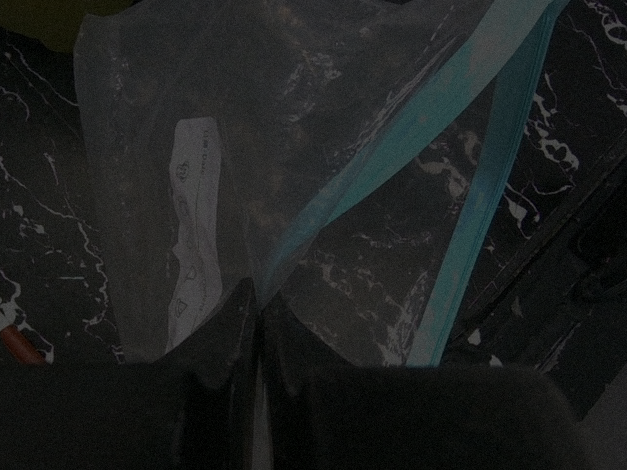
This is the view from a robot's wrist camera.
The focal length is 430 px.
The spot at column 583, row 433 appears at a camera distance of 38.3 centimeters.
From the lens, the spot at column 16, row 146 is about 30.2 centimeters away.
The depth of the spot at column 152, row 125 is 31.8 centimeters.
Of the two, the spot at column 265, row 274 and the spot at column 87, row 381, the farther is the spot at column 265, row 274.
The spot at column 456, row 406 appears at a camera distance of 3.4 centimeters.
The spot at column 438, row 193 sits 38.2 centimeters from the camera.
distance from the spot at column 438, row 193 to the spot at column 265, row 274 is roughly 28.6 centimeters
